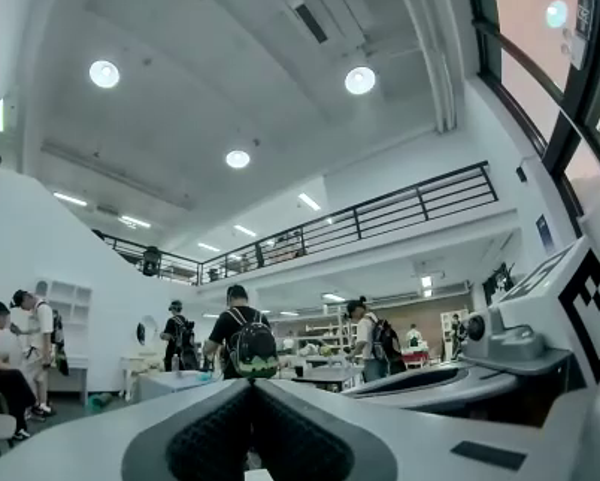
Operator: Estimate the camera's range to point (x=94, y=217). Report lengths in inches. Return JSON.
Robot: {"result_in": 273.9}
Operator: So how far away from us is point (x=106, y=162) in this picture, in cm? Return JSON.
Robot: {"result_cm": 530.1}
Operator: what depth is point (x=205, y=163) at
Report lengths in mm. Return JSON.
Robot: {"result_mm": 6445}
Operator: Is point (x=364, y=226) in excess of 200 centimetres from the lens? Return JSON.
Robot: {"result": true}
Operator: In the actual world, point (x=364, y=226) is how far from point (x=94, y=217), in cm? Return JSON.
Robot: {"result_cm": 993.7}
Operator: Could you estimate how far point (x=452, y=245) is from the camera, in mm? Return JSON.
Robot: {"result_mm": 3860}
